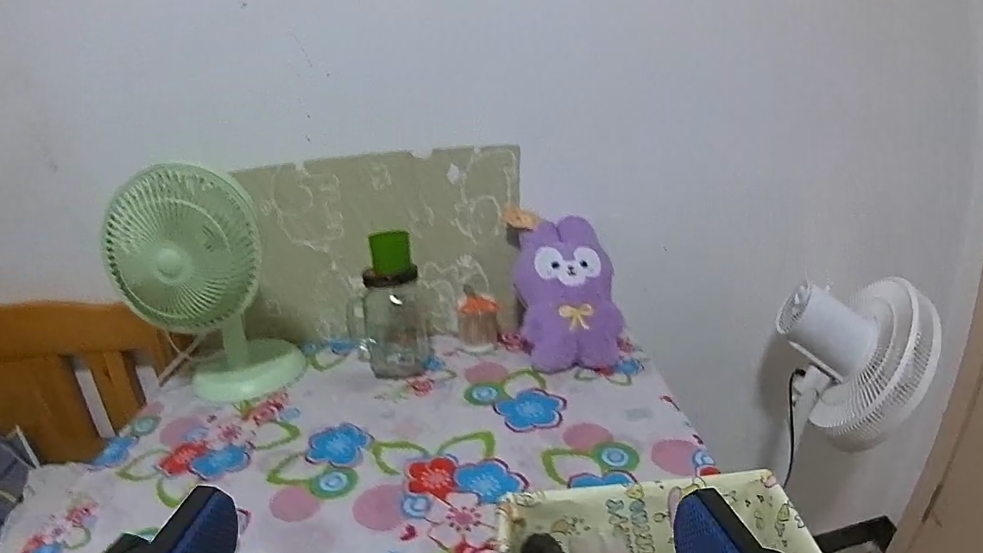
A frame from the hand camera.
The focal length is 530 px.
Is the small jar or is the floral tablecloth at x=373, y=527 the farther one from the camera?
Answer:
The small jar sits farther back.
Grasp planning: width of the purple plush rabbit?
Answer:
About 12.4 centimeters.
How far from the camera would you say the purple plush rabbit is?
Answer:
Maybe 67.6 centimeters.
